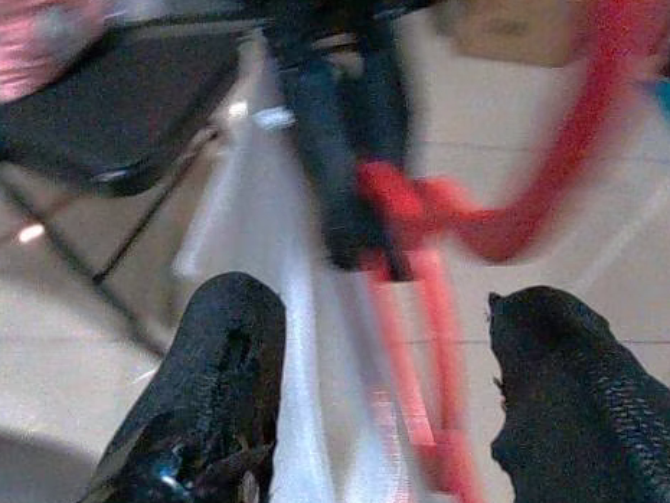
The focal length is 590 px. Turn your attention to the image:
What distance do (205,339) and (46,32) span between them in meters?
0.887

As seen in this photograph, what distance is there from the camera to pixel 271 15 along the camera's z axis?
0.500 ft

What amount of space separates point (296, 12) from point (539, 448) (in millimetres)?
123

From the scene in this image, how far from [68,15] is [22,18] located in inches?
2.42

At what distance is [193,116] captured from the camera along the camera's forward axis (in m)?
0.860

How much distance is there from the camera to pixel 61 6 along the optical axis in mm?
806

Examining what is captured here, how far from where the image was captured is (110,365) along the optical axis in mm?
954

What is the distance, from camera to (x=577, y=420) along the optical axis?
69 mm

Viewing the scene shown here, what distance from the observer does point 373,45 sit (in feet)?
0.516

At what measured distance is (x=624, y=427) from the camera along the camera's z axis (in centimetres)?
6.3

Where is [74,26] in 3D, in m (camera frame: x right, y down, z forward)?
(-0.375, -0.323, 0.837)

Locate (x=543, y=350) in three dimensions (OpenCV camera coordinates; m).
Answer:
(0.030, 0.014, 0.082)

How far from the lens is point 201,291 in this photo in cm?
9.4

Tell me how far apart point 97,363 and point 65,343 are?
68 millimetres

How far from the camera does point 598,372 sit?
71 millimetres

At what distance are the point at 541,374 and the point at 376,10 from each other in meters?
0.111

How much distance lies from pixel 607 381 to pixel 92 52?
0.959 meters

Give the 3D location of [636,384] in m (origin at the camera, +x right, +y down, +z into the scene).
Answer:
(0.036, 0.016, 0.068)
